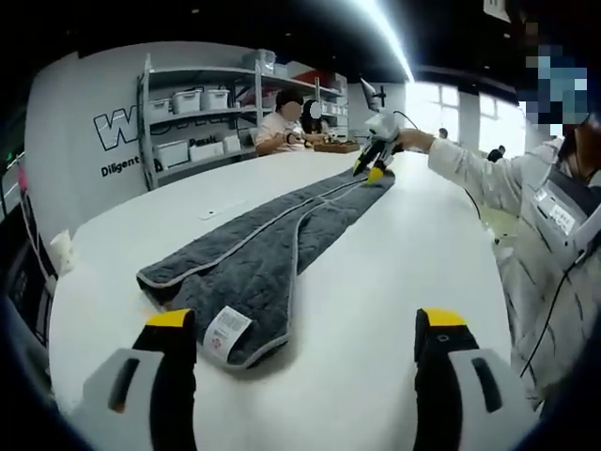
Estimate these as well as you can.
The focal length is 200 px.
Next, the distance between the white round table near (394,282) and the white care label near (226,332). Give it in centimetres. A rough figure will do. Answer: Approx. 20 cm
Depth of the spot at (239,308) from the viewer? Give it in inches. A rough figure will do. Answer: Approx. 7 in
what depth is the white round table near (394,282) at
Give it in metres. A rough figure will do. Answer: Approx. 0.23 m
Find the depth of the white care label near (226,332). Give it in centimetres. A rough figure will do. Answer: Approx. 16 cm
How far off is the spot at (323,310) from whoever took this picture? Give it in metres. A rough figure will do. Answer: Approx. 0.20 m
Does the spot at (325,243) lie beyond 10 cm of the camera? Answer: Yes
